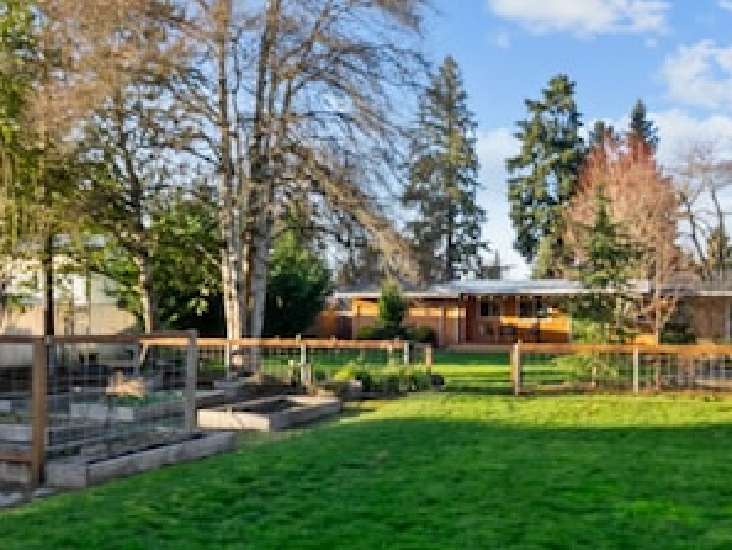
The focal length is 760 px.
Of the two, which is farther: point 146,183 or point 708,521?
point 146,183

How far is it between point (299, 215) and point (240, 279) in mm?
2190

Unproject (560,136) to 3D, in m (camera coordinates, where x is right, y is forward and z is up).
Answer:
(11.67, 44.54, 8.15)

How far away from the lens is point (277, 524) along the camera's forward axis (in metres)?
5.63

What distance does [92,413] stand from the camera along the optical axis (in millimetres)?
10577

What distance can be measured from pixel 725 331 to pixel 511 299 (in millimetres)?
9267

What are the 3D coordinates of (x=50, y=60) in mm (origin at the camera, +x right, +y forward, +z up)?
(-7328, 19876, 5055)

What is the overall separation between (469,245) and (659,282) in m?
28.4

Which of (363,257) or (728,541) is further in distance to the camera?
(363,257)

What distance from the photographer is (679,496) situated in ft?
20.2

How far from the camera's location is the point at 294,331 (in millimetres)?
26367

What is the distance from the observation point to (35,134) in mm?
19189

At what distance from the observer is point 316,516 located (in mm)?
5801

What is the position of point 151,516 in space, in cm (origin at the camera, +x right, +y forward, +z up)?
(-156, 591, -181)

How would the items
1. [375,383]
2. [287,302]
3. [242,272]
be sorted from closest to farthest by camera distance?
[375,383]
[242,272]
[287,302]

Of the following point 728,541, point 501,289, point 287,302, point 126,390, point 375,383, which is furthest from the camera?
point 501,289

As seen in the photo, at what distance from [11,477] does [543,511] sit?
200 inches

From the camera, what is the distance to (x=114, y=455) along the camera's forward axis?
8398 millimetres

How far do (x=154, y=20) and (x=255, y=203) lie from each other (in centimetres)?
453

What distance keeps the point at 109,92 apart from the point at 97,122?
78.7 inches

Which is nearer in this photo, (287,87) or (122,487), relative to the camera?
(122,487)

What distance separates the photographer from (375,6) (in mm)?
19054

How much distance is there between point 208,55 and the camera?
1885 cm
